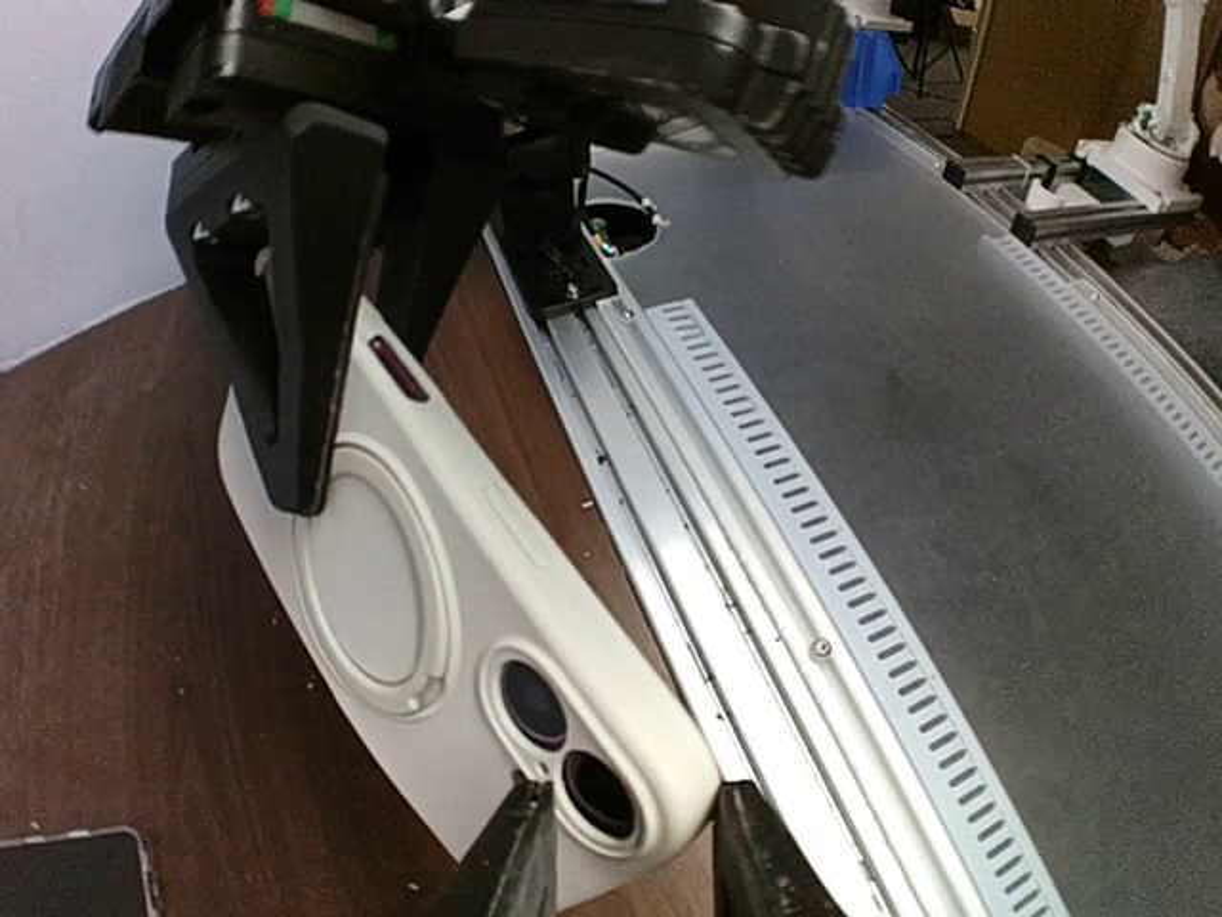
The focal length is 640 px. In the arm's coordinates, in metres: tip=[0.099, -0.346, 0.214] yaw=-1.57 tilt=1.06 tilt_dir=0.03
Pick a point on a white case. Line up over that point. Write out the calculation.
White case: at (422, 526)
Spot straight below the gripper: (635, 812)
Offset right in the image ≈ -0.035 m
Offset up in the image ≈ 0.043 m
Image right, in the arm's axes = (cos(yaw), sin(yaw)) = (cos(-1.57), sin(-1.57)) = (0.001, -1.000)
Image up, in the arm's axes = (-sin(yaw), cos(yaw)) = (1.000, 0.001)
Move = offset right * image right + offset up * image up = -0.035 * (0.001, -1.000) + 0.043 * (1.000, 0.001) = (0.043, 0.035) m
Goal = tip + move = (0.099, -0.346) + (0.043, 0.035) = (0.142, -0.311) m
Distance to move = sqrt(0.043^2 + 0.035^2) = 0.055 m
Lined up already (within 0.02 m)? 0.055 >= 0.02, so no
